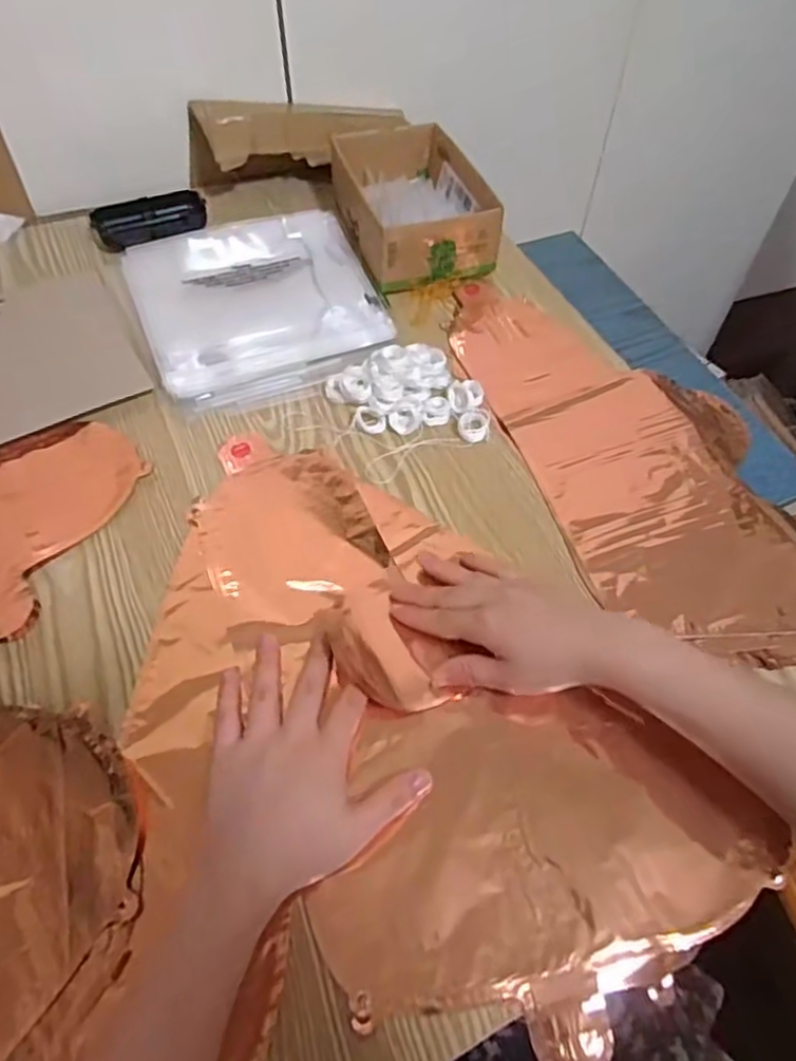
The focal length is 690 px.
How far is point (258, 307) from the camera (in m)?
0.643
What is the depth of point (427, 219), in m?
0.680
